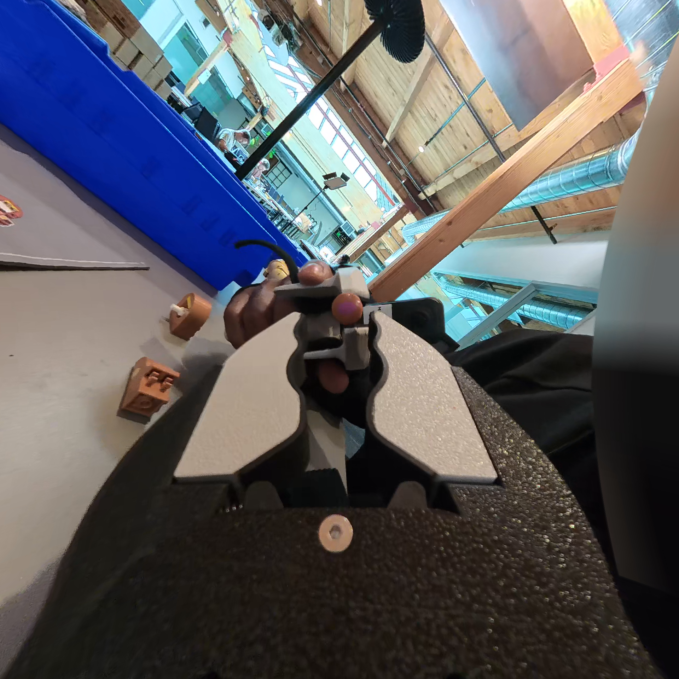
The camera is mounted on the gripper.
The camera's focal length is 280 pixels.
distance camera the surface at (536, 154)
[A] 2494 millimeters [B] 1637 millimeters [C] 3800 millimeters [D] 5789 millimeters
B
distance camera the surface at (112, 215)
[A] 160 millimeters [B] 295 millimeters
B
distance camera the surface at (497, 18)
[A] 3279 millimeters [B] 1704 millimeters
B
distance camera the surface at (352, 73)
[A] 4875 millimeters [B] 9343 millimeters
A
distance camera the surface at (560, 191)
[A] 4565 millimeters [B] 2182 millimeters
B
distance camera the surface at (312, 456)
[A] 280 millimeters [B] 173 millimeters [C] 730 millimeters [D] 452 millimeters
A
